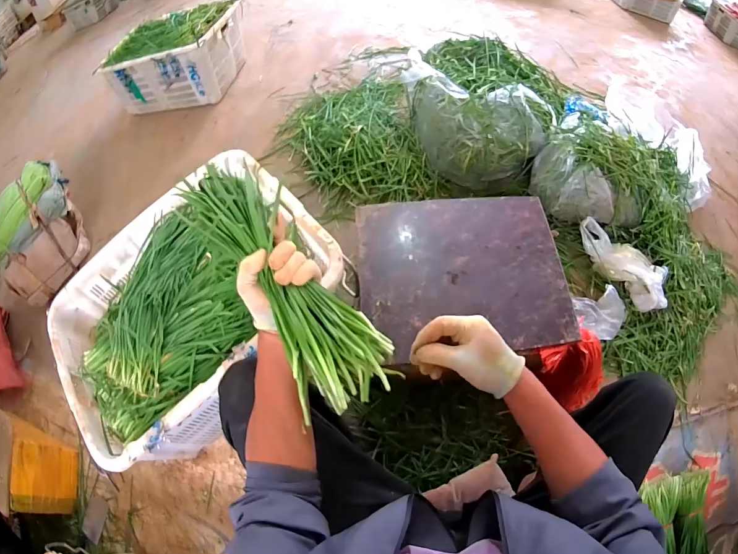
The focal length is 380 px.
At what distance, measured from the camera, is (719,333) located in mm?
871

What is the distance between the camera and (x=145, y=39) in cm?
120.9

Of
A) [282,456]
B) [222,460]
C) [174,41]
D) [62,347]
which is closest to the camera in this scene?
[282,456]

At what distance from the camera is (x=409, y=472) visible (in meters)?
0.779

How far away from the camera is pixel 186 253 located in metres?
0.779

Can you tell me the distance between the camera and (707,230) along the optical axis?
40.30 inches

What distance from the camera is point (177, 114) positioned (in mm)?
1497

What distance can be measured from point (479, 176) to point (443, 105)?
252 millimetres

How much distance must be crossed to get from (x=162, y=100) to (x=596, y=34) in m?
2.482

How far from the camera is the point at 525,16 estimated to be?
178.2cm

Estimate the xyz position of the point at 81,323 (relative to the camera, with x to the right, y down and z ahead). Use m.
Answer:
(-0.763, 0.130, 0.788)

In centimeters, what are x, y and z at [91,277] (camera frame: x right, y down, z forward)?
(-71.2, 0.7, 78.3)

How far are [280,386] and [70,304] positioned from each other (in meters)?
0.713

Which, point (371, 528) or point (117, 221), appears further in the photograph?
point (117, 221)

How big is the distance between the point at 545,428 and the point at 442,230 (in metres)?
0.525

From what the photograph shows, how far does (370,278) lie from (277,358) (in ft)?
1.160

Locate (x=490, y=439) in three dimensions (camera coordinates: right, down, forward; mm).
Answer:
(279, 383, 800)

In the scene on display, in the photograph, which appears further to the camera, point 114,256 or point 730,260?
point 730,260

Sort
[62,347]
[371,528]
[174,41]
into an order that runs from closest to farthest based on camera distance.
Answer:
[371,528], [62,347], [174,41]

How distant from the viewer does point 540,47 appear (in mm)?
1598

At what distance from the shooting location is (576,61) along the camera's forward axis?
5.034 ft

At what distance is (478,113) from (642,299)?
727mm
